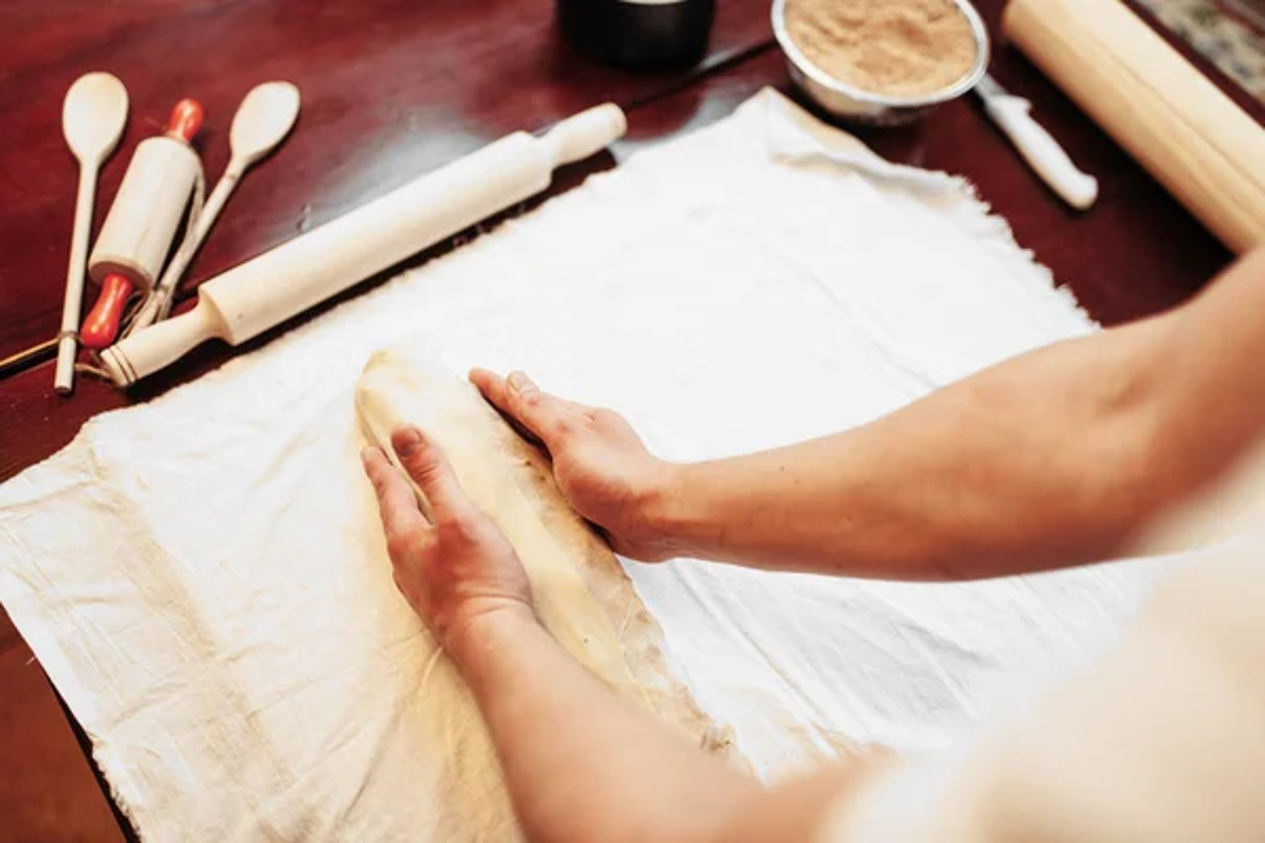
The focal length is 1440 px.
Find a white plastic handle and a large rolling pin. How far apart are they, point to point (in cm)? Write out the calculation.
White plastic handle: at (1042, 152), depth ≈ 112.9 cm
Large rolling pin: at (363, 243), depth ≈ 97.3 cm
Offset in the image plane ≈ 51.1 cm
Depth offset = 112.9 - 97.3 = 15.6 cm
Distance = √(offset in the image plane² + depth offset²) = √(51.1² + 15.6²) = 53.4 cm
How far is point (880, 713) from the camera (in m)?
0.88
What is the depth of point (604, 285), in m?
1.03
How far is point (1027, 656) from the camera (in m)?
0.91
